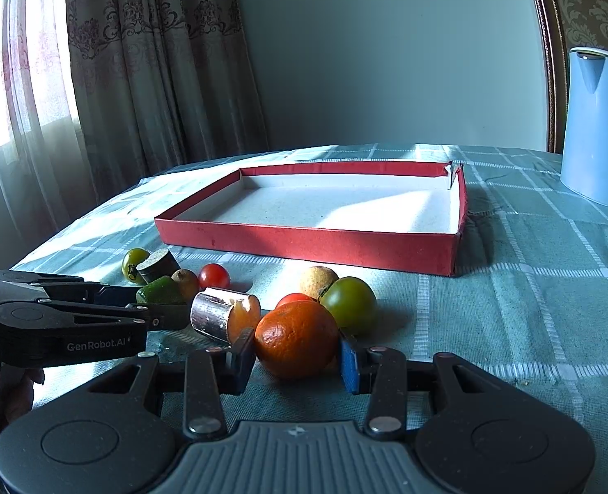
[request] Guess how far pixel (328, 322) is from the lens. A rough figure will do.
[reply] Around 13cm.
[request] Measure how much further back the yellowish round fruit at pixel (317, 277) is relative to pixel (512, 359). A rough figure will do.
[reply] Around 7cm.
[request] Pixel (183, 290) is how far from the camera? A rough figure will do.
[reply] Around 22cm.
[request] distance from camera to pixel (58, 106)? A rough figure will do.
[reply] Around 69cm.
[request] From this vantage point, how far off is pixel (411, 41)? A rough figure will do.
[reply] Around 87cm.
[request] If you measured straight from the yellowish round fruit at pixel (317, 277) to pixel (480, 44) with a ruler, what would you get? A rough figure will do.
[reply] Around 106cm.
